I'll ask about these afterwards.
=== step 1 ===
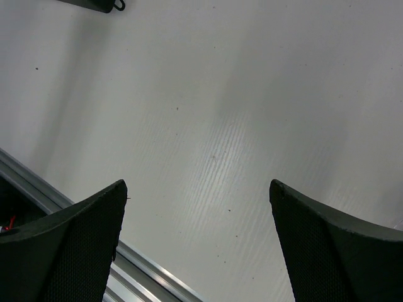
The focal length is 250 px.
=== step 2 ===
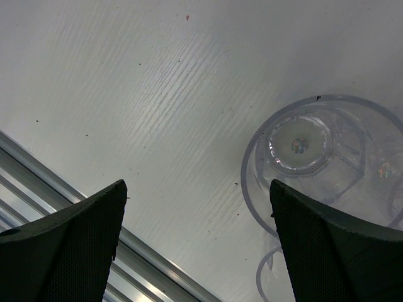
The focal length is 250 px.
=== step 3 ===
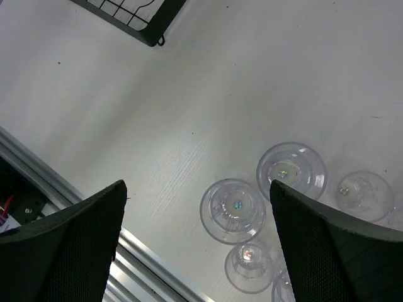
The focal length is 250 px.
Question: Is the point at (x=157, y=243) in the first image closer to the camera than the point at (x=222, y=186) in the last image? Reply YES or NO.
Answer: YES

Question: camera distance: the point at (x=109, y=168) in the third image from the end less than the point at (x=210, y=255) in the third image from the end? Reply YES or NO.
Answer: NO

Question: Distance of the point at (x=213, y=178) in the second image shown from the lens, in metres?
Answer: 0.229

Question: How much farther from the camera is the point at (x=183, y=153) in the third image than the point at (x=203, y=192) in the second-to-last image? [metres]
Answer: 0.187

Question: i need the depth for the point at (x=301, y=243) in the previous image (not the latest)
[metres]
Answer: 0.102

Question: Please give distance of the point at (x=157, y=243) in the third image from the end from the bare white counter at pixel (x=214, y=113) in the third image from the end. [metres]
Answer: 0.192

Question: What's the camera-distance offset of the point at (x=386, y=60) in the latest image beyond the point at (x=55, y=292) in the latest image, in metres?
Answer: 0.291

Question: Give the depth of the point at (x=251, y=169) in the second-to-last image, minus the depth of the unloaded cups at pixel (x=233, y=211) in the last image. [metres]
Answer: -0.176

